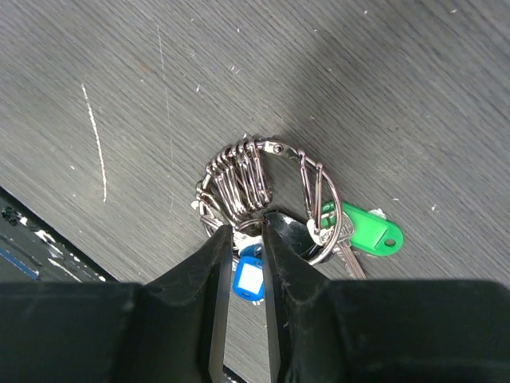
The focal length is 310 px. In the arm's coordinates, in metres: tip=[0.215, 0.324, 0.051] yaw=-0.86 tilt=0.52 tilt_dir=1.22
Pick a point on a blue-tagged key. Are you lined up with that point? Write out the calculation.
Blue-tagged key: at (249, 279)
Where the gripper would land: (261, 205)
Offset right in the image ≈ -0.008 m
Offset up in the image ≈ -0.057 m
Image right, in the arm's axes = (cos(yaw), sin(yaw)) = (cos(-0.86), sin(-0.86)) = (0.652, -0.758)
Image up, in the arm's axes = (-sin(yaw), cos(yaw)) = (0.758, 0.652)
Move = offset right × image right + offset up × image up = -0.008 × (0.652, -0.758) + (-0.057) × (0.758, 0.652) = (-0.048, -0.031) m
Goal = tip + move = (0.215, 0.324) + (-0.048, -0.031) = (0.167, 0.293) m
Length of the move = √((-0.048)² + (-0.031)²) = 0.057 m
Lined up (within 0.02 m)? 0.057 ≥ 0.02, so no
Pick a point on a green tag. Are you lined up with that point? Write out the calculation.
Green tag: at (378, 235)
Where the gripper would land: (261, 205)
Offset right in the image ≈ 0.066 m
Offset up in the image ≈ -0.014 m
Image right, in the arm's axes = (cos(yaw), sin(yaw)) = (cos(-0.86), sin(-0.86)) = (0.652, -0.758)
Image up, in the arm's axes = (-sin(yaw), cos(yaw)) = (0.758, 0.652)
Move = offset right × image right + offset up × image up = 0.066 × (0.652, -0.758) + (-0.014) × (0.758, 0.652) = (0.032, -0.059) m
Goal = tip + move = (0.215, 0.324) + (0.032, -0.059) = (0.247, 0.265) m
Length of the move = √(0.032² + (-0.059)²) = 0.067 m
Lined up (within 0.02 m)? 0.067 ≥ 0.02, so no
